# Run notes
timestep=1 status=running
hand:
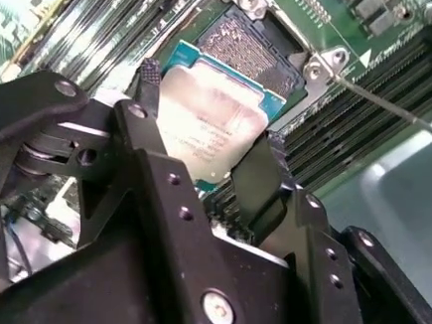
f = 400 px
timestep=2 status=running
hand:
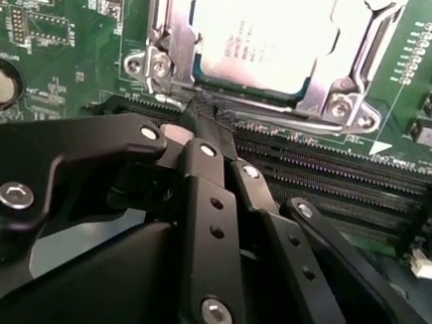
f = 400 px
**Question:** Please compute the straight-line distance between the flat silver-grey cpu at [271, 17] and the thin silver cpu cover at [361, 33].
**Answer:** 30 millimeters

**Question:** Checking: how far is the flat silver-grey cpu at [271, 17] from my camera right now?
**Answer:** 133 millimeters

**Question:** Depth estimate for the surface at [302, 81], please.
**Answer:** 144 millimeters

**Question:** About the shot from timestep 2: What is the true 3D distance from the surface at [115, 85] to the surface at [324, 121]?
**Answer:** 87 millimeters

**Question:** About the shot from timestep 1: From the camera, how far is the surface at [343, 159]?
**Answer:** 218 millimeters

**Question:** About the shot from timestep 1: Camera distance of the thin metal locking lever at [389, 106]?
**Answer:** 155 millimeters

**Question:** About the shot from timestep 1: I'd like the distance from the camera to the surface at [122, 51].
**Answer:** 175 millimeters

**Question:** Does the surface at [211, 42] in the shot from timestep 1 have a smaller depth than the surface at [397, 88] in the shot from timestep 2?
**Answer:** no

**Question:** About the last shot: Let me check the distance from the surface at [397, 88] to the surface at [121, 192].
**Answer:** 105 millimeters

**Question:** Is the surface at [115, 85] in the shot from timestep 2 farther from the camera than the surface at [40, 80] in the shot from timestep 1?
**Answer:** yes

